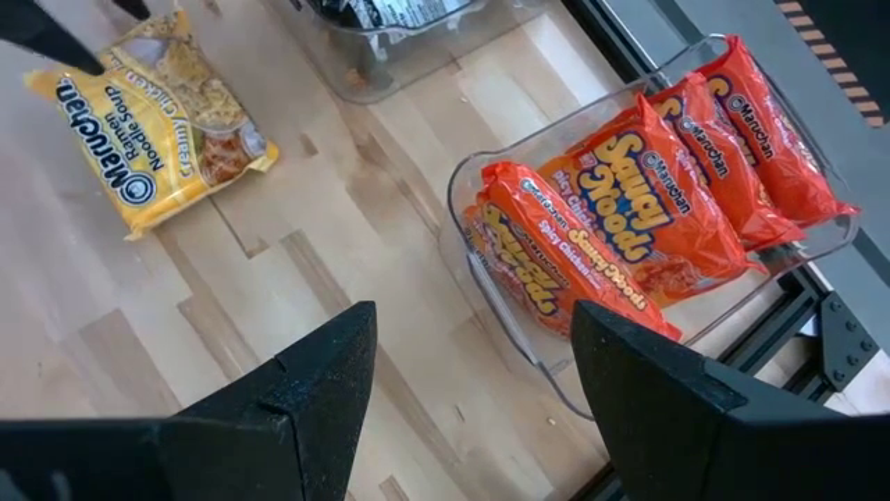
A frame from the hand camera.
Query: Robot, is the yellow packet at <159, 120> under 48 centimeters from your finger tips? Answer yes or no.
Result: yes
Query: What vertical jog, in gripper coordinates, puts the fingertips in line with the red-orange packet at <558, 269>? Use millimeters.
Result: down by 45 millimeters
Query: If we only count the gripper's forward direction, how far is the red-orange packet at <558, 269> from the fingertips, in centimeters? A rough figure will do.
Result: 14 centimeters
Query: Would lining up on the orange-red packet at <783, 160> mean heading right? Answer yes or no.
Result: yes
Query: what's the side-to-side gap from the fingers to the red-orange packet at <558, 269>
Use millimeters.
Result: right by 56 millimeters
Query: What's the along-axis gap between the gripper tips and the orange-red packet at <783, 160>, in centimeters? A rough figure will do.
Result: 20 centimeters
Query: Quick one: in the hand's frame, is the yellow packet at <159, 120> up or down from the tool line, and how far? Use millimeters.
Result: up by 30 millimeters
